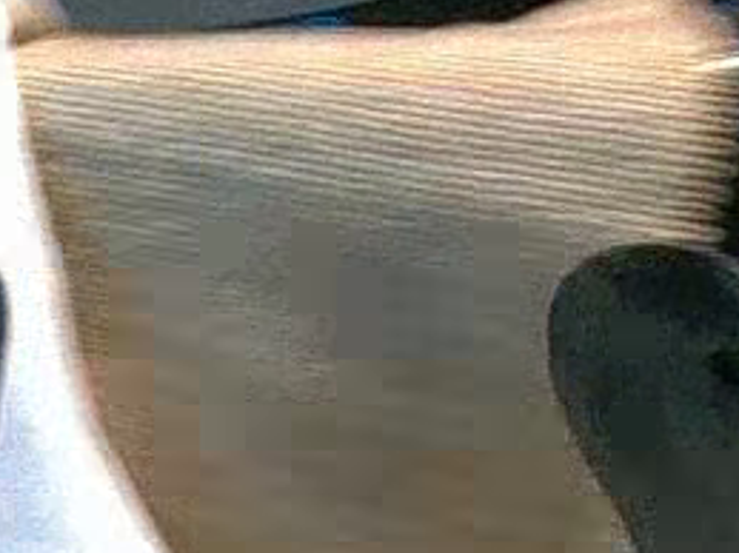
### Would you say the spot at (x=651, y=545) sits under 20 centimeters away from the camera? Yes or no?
yes

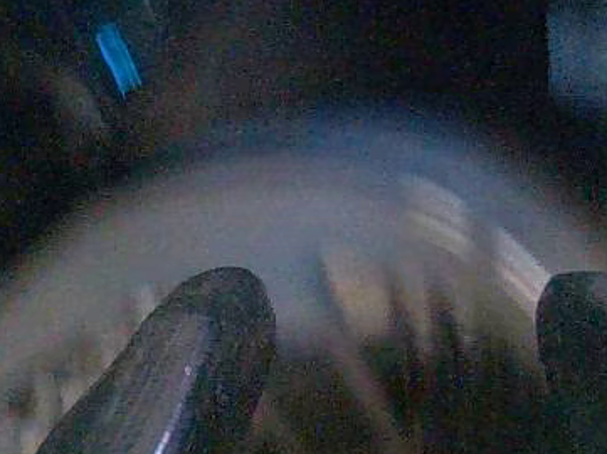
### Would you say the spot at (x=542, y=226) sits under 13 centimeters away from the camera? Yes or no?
no

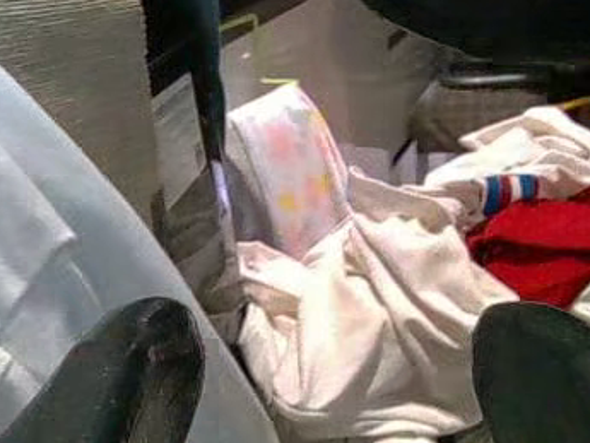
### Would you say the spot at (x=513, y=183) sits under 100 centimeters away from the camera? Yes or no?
yes

